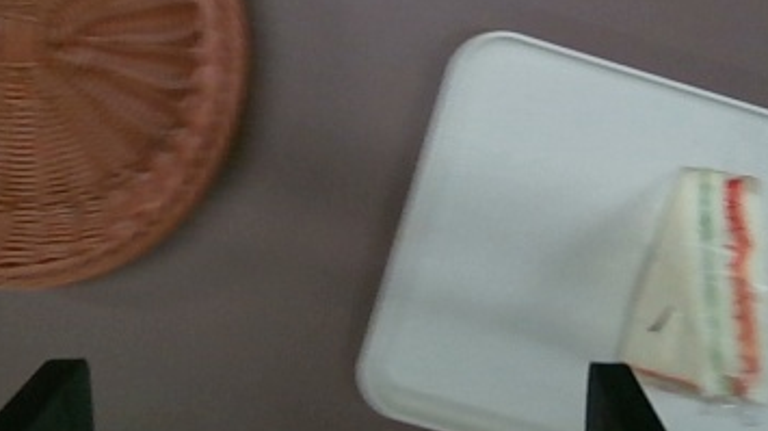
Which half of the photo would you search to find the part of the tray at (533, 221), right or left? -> right
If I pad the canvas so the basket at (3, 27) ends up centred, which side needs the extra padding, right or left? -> left
